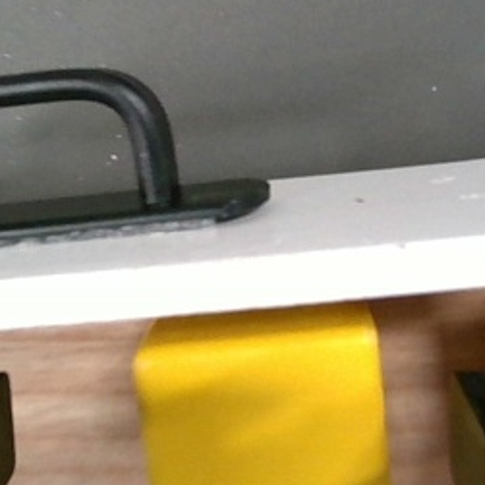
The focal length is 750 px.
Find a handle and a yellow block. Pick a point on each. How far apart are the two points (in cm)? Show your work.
Handle: at (109, 87), depth ≈ 15.5 cm
Yellow block: at (263, 402), depth ≈ 14.0 cm
Gap in the image plane ≈ 6.8 cm
Depth gap = 15.5 − 14.0 = 1.5 cm
Total distance = √(gap in the image plane² + depth gap²) = √(6.8² + 1.5²) = 7.0 cm
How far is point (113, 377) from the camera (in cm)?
18.7
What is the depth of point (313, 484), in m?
0.142
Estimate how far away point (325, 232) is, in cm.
13.7
